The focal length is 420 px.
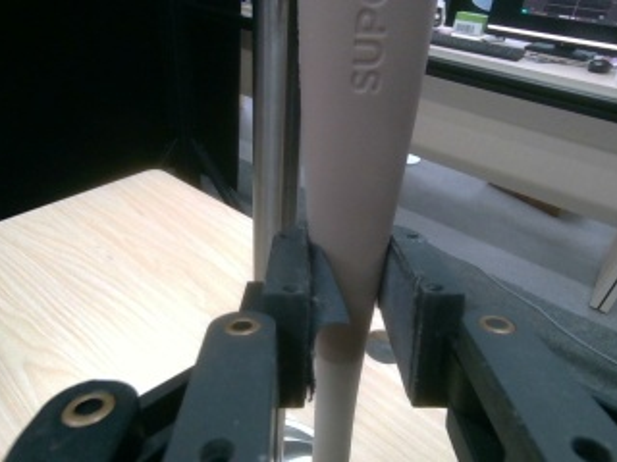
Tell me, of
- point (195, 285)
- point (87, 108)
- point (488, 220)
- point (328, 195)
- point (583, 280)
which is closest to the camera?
point (328, 195)

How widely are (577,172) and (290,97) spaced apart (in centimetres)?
175.1

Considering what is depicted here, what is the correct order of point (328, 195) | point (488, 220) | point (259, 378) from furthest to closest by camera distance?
point (488, 220), point (328, 195), point (259, 378)

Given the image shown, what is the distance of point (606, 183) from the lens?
1.52 m

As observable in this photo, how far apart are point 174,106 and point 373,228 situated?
173.9 centimetres

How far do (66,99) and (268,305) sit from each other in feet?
5.03

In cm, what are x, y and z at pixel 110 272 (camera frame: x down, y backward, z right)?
(5.3, -53.5, -25.4)

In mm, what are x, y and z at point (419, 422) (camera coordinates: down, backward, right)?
(186, -404, 108)

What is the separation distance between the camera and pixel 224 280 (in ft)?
1.77

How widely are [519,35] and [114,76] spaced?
185.6 centimetres

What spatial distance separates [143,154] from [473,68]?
1233 mm

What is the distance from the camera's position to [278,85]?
13.8 centimetres

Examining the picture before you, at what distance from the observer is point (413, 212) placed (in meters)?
2.24

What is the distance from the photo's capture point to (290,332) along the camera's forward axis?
76mm

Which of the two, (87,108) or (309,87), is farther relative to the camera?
(87,108)

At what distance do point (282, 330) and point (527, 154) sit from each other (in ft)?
5.95

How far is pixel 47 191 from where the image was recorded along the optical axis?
1.39 meters

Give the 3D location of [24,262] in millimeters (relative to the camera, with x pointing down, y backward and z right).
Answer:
(41, -538, -370)

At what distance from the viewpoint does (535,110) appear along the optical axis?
1552 millimetres

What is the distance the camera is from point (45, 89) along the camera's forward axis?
49.74 inches

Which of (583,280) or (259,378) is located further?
(583,280)

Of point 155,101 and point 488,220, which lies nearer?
point 155,101

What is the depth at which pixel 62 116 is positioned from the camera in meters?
1.34
